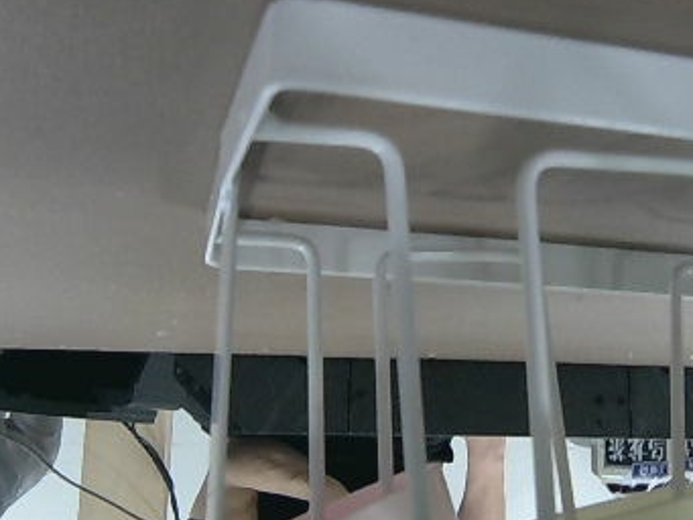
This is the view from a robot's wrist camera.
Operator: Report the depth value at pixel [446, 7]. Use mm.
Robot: Roughly 140 millimeters
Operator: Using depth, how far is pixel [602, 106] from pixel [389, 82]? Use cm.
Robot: Roughly 3.5 centimeters
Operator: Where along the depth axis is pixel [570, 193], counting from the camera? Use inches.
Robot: Roughly 9.1 inches
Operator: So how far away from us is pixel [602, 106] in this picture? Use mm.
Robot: Roughly 144 millimeters
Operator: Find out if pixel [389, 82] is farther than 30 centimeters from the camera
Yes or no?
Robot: No
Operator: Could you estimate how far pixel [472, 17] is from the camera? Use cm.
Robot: Roughly 14.2 centimeters
